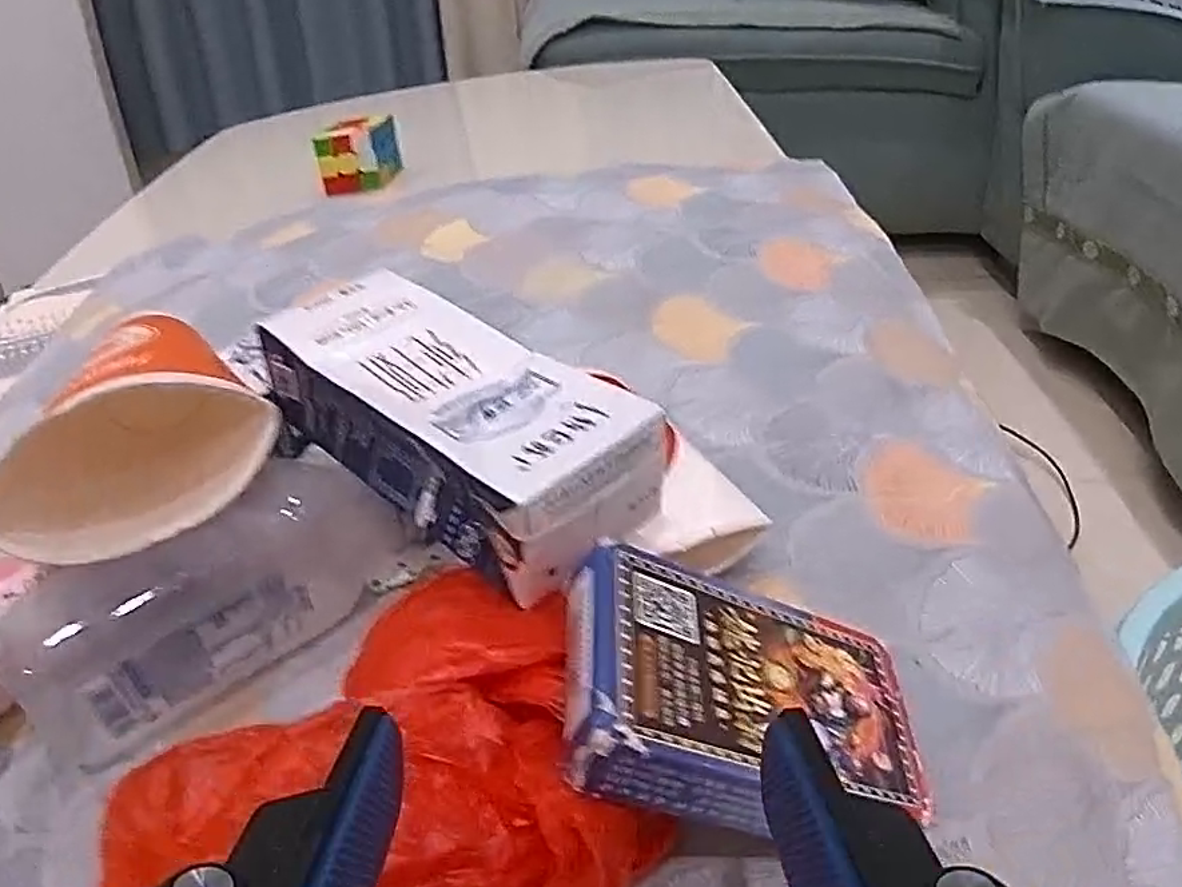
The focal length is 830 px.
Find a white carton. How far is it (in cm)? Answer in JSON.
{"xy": [512, 457], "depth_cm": 19.9}
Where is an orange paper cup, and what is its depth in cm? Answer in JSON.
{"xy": [156, 433], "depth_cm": 21.5}
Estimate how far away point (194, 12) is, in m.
1.710
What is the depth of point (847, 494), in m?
0.287
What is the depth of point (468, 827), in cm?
15.4
